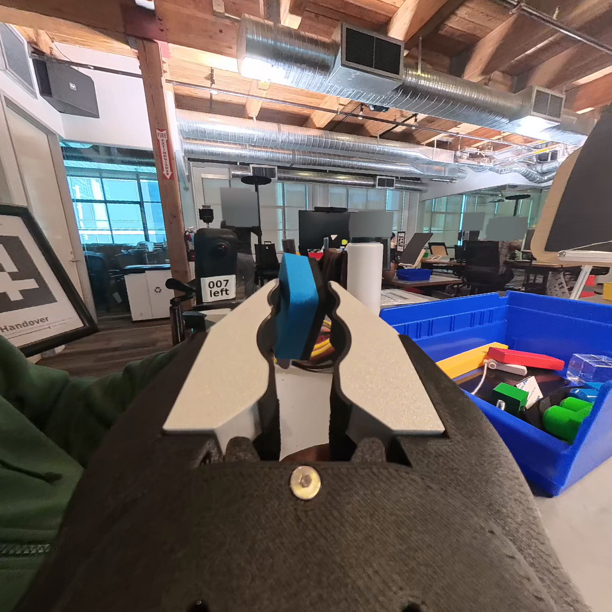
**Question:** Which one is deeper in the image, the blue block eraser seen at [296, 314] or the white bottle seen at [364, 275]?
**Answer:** The white bottle

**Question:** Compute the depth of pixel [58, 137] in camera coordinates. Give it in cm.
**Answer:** 318.0cm

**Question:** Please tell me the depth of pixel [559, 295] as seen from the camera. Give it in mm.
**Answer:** 3415mm

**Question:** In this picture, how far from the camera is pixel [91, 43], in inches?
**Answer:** 109.7in

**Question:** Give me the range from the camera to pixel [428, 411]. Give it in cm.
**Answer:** 6.9cm

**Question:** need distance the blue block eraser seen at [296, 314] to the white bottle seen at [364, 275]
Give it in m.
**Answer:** 0.417m

